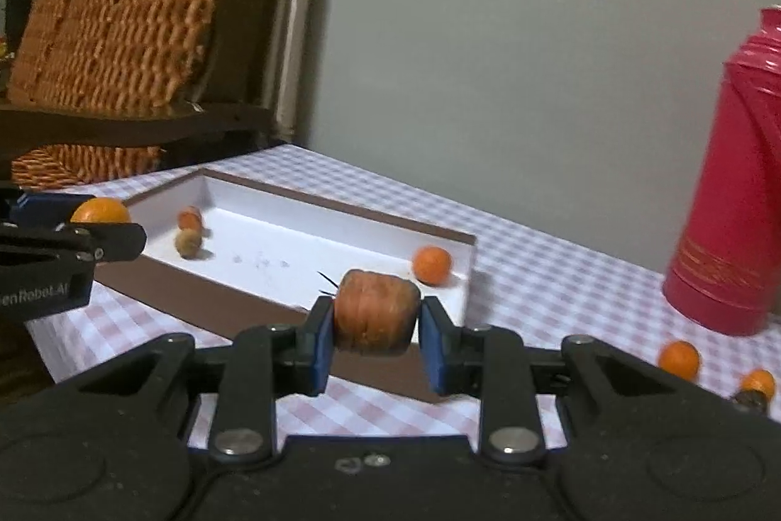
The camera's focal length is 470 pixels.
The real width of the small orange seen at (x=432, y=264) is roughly 1.4 inches.
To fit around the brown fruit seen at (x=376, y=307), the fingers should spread 1.0 inches.
